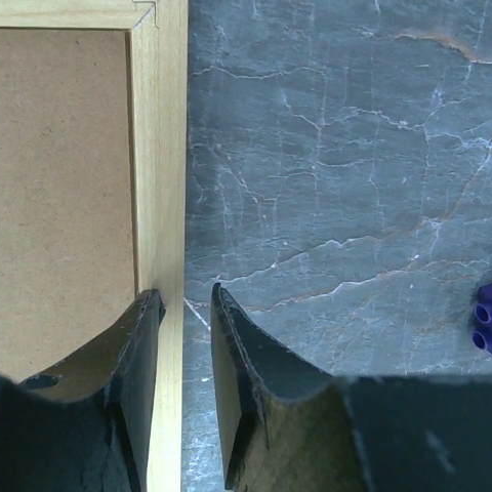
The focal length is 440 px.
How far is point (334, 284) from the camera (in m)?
0.185
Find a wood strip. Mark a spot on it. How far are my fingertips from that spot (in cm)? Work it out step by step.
Where the fingertips would meet: pixel (183, 297), depth ≈ 15.0 cm
Wood strip: pixel (159, 36), depth ≈ 12.5 cm
Forward = object depth − fingertip depth = 12.5 − 15.0 = -2.5 cm
Right of the fingertips ≈ -0.7 cm
Down from the fingertips ≈ -7.6 cm
Straight-line distance = √(forward² + right² + down²) = √((-2.5)² + (-0.7)² + (-7.6)²) = 8.0 cm
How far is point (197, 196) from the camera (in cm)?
15.6
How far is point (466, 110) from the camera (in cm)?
16.1
